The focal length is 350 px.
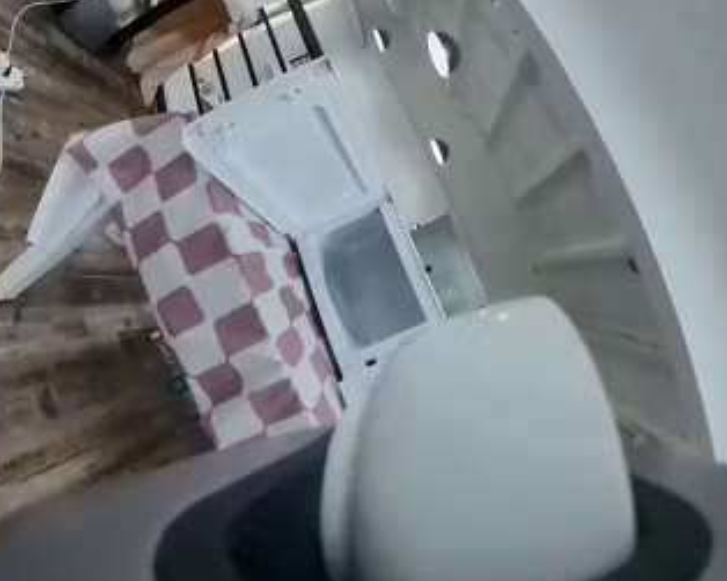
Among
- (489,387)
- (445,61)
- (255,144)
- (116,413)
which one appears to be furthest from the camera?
(445,61)

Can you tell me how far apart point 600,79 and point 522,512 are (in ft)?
6.95

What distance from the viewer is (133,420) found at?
1.03 meters

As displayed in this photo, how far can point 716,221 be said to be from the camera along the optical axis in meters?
1.31

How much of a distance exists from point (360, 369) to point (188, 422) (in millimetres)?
937

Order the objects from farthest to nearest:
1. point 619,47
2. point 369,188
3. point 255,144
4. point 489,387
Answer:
point 619,47, point 369,188, point 255,144, point 489,387

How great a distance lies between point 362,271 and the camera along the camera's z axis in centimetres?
77.4

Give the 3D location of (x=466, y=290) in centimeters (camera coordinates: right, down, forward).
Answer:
(187.7, 1.9, 621.1)

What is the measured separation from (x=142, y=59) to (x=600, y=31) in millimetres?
2570

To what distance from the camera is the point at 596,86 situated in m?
1.38

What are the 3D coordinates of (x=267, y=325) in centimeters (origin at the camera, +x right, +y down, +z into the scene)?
(-15.4, 5.7, 56.6)

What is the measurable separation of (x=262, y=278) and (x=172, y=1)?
5.963 ft

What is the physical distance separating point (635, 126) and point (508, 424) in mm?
2080

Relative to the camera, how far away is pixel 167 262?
577 mm

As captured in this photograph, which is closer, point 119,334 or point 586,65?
point 119,334

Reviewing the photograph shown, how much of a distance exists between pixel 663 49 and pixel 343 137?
7.243 feet

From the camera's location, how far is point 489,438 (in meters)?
0.07

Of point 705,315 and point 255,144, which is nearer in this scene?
point 255,144

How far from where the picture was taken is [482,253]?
19.335 ft

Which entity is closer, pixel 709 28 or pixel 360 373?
pixel 360 373

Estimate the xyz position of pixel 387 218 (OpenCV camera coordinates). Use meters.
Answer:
(0.051, -0.156, 0.749)

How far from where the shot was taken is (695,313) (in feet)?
4.50

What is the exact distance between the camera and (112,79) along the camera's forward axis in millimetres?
1486
